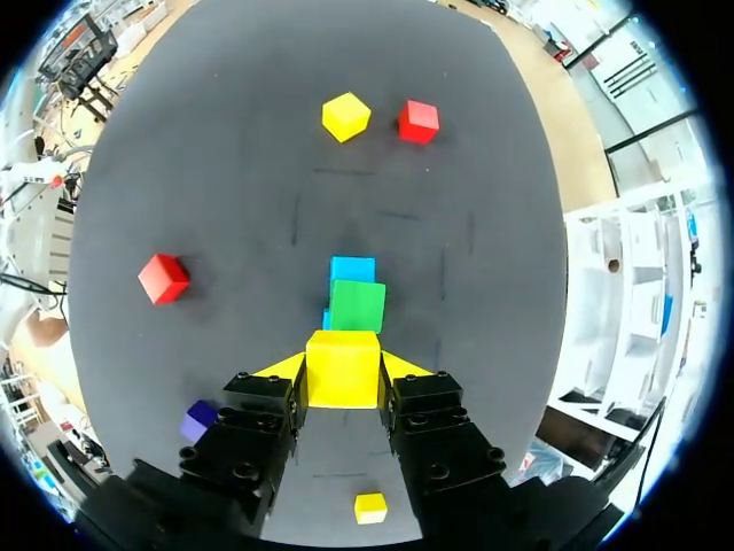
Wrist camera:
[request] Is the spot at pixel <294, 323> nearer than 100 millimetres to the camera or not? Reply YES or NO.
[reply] NO.
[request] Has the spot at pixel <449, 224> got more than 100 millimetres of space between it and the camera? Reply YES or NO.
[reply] YES.
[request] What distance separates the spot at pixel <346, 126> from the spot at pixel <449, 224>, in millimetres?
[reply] Around 125 millimetres.
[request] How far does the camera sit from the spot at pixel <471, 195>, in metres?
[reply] Around 0.213 metres.
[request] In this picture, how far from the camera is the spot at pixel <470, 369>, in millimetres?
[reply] Around 202 millimetres.
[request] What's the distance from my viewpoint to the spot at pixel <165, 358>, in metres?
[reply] Around 0.168 metres.
